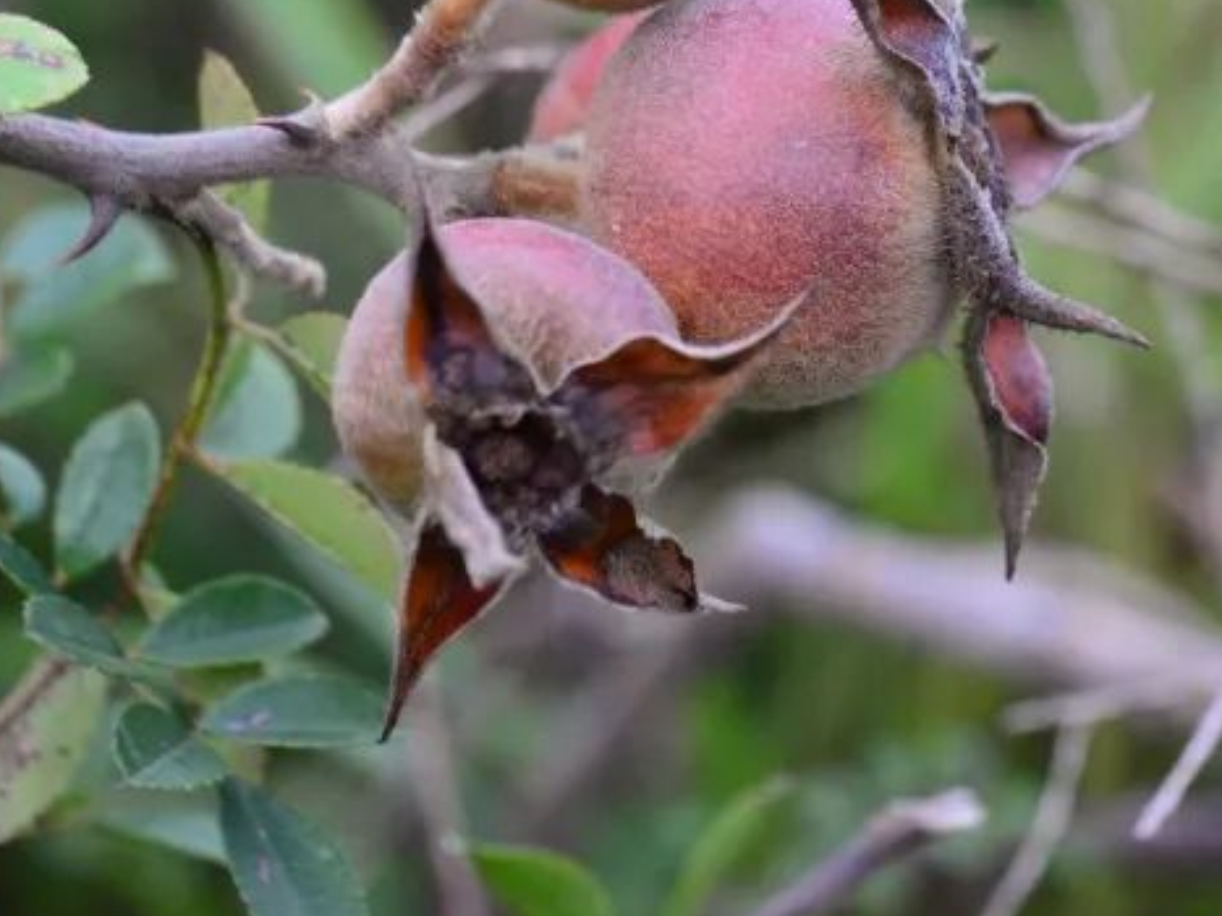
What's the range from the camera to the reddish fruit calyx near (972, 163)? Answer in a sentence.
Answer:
That's 8.5 inches.
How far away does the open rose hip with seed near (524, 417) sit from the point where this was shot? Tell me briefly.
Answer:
Roughly 8.0 inches.
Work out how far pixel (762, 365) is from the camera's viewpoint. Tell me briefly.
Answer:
Roughly 8.3 inches.
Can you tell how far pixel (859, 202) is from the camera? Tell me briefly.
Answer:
8.3 inches or so.
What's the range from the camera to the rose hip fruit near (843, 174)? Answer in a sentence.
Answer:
It's about 8.3 inches away.
